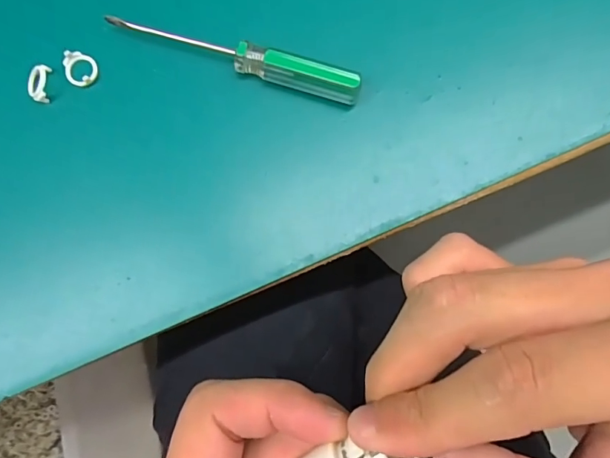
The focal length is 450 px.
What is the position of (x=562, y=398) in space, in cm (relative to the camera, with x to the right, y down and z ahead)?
(5.6, 3.7, 9.7)

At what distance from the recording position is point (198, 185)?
46.2 cm

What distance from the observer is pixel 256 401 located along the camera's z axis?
12.8cm

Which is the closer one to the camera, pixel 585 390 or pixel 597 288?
pixel 585 390

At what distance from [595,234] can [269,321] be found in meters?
0.998

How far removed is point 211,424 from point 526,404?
3.20 inches

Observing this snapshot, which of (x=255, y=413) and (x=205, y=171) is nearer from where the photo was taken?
(x=255, y=413)

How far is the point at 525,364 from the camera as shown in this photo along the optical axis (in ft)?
0.330

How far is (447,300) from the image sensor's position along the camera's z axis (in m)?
0.117

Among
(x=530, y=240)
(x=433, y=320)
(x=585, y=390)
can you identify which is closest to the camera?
(x=585, y=390)

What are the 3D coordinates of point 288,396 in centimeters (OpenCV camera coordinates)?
(-0.5, 4.9, 12.9)

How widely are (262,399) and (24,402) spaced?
87.2 centimetres

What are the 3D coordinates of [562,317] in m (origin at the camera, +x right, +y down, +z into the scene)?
(0.067, 0.023, 0.117)

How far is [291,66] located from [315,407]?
140 mm

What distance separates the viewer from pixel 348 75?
0.193 meters

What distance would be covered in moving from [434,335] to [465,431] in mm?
24

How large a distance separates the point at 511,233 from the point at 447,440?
3.622 feet

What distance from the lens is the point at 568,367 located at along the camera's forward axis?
99 mm

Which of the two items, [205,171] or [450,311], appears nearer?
[450,311]

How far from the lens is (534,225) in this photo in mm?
1083

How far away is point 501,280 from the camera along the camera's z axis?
0.387ft

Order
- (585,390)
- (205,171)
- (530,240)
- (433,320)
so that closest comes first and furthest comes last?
(585,390) → (433,320) → (205,171) → (530,240)

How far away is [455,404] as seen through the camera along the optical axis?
10.7 centimetres
